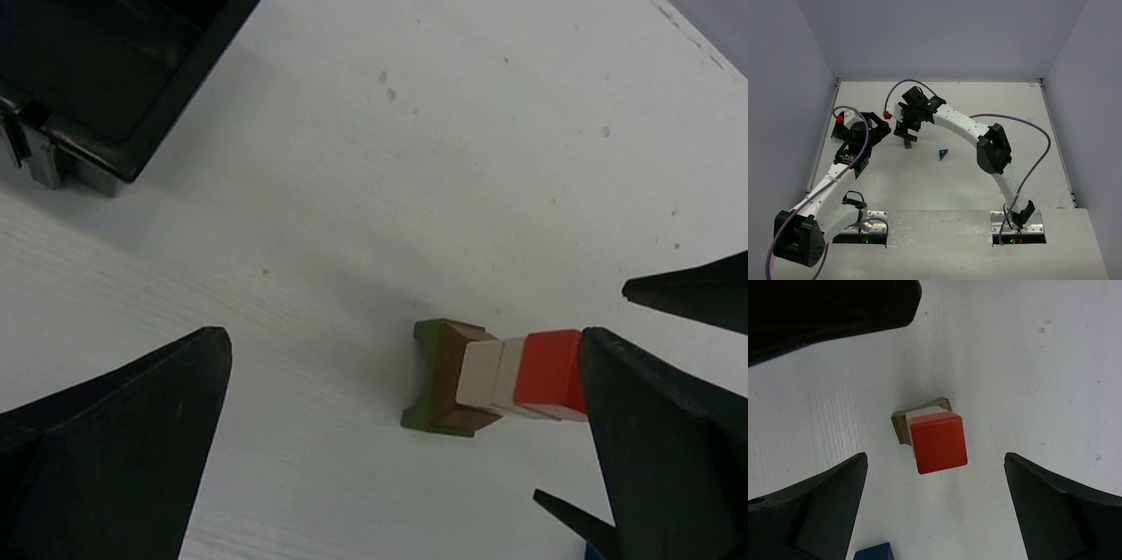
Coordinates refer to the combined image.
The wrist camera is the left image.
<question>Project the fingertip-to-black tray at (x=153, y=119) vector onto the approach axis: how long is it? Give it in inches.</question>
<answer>3.8 inches.</answer>
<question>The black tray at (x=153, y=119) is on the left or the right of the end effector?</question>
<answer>Left.</answer>
